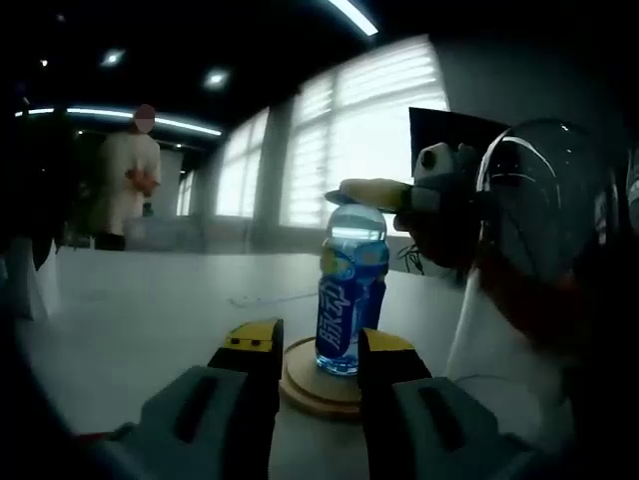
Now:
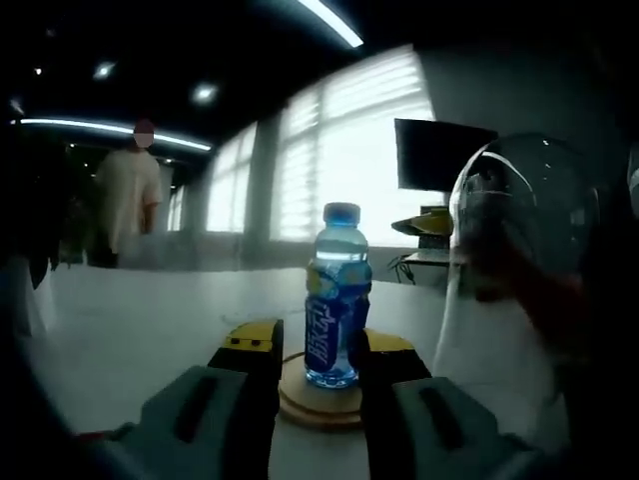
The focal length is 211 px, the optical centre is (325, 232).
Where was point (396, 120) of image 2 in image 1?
[411, 109]
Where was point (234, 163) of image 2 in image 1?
[245, 148]
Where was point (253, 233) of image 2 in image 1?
[262, 218]
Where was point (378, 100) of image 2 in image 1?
[392, 89]
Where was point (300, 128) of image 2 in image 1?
[312, 114]
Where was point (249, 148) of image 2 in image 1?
[260, 133]
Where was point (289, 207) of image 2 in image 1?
[299, 193]
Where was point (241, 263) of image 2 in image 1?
[250, 247]
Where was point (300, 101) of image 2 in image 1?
[312, 88]
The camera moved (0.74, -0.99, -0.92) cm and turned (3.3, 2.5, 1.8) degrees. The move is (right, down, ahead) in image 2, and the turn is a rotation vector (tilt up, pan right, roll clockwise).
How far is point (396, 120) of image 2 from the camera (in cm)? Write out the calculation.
Match in image 1: (411, 109)
Lens distortion: too large to triangulate
Depth ≈ 92.7 cm
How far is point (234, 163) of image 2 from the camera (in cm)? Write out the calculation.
Match in image 1: (245, 148)
Lens distortion: too large to triangulate
Depth ≈ 337.9 cm
